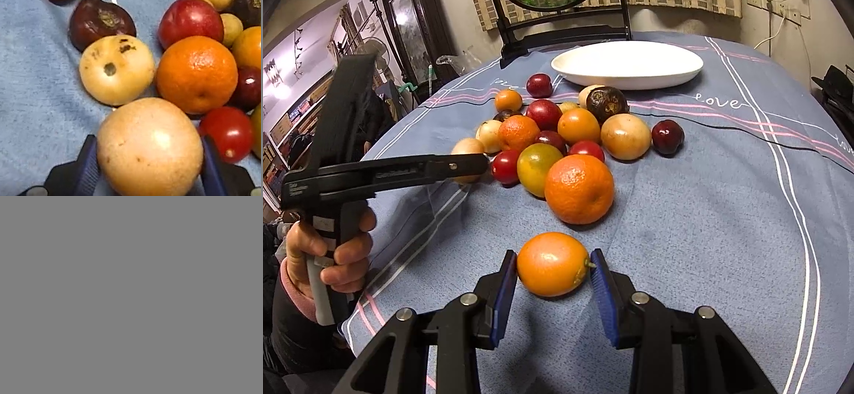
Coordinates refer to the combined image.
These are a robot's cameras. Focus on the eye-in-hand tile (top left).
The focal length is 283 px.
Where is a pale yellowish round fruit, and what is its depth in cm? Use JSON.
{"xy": [148, 141], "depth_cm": 10.2}
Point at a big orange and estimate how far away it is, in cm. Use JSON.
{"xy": [196, 74], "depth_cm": 13.9}
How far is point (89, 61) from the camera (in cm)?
14.0
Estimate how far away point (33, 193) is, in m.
0.074
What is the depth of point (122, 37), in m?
0.143
